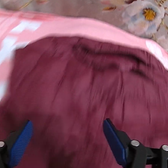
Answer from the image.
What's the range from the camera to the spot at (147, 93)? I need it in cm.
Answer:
24.8 centimeters
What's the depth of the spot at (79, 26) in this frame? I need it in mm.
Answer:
380 millimeters
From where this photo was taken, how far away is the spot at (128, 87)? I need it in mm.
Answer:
242 millimeters
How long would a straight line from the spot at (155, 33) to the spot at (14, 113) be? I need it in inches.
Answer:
26.3 inches
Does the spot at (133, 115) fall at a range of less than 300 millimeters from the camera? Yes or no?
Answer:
yes
